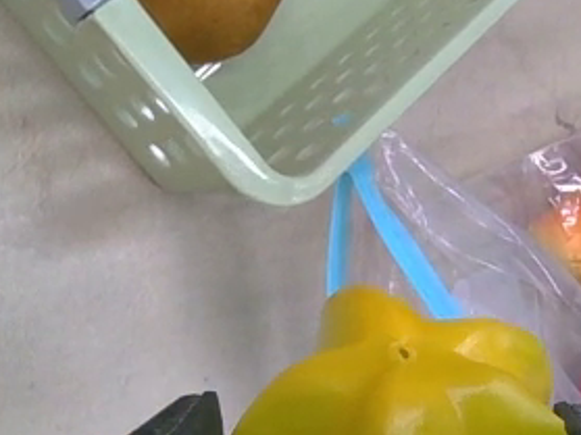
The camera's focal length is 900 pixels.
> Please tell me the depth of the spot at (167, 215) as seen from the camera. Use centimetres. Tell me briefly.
Seen from the camera, the spot at (167, 215) lies at a depth of 29.7 centimetres.
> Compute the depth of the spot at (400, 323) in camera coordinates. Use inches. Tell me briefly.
The z-distance from the camera to the spot at (400, 323) is 5.3 inches.
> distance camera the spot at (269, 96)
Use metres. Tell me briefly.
The spot at (269, 96) sits 0.315 metres from the camera.
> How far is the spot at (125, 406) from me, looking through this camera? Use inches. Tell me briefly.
Looking through the camera, the spot at (125, 406) is about 11.2 inches away.
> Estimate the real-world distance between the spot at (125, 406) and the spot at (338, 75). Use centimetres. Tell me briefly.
The real-world distance between the spot at (125, 406) and the spot at (338, 75) is approximately 12.3 centimetres.
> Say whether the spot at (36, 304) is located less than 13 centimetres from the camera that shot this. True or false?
false
